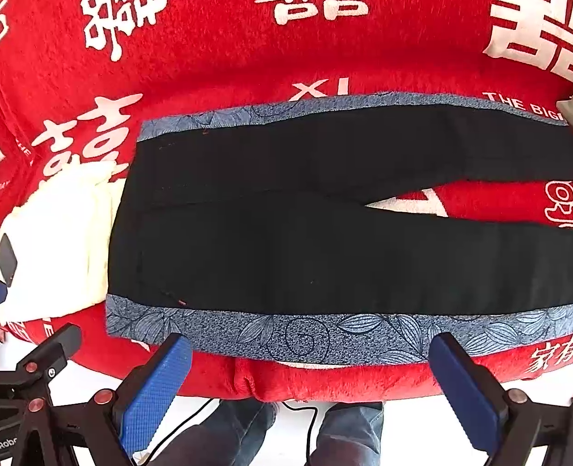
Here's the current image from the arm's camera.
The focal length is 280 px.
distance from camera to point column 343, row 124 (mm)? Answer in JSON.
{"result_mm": 381}
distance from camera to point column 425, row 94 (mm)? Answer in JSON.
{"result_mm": 379}
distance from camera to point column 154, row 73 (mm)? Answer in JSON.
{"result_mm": 439}
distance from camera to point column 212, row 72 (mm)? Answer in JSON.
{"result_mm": 452}
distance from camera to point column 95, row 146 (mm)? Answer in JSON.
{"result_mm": 505}
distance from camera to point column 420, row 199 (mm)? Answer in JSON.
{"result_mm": 326}
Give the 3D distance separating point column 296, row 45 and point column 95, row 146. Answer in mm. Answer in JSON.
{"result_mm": 466}
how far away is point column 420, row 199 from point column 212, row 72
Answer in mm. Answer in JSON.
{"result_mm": 418}
